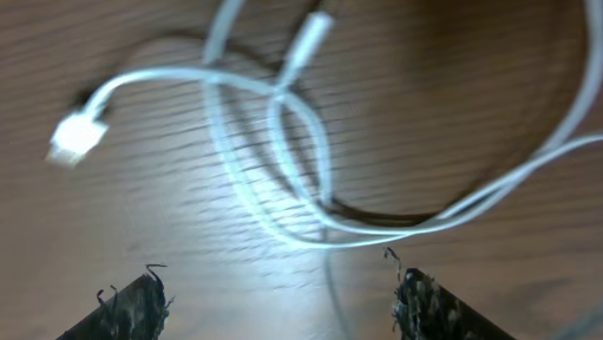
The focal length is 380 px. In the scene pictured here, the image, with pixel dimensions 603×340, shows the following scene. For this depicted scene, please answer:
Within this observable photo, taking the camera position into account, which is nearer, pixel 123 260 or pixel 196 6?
pixel 196 6

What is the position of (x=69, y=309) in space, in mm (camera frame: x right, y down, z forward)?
(-126, 76, 196)

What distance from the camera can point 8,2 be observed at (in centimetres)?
12.3

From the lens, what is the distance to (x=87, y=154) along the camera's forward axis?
15.2 cm

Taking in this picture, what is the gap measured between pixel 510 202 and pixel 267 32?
12.3 cm

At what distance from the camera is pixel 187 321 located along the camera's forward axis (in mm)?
202

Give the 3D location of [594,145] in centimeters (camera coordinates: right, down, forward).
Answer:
(11.3, -0.9, 15.7)

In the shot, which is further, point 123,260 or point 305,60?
point 123,260

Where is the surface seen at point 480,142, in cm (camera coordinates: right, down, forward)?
(6.9, -1.1, 15.5)

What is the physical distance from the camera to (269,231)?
6.83 inches

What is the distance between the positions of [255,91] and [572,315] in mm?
197

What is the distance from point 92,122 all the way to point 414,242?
147 millimetres

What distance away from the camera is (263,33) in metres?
0.132

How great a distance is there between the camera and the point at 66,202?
0.163m

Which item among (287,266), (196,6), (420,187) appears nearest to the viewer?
(196,6)

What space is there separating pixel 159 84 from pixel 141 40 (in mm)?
16

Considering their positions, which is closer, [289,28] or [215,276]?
[289,28]

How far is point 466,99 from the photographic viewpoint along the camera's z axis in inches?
5.75

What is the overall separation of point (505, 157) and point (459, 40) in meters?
0.053

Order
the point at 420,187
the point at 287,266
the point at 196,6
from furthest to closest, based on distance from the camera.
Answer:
the point at 287,266
the point at 420,187
the point at 196,6

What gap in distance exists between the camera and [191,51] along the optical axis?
0.134 m

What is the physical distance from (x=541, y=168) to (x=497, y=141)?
0.078 feet

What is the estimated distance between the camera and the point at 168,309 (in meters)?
0.197
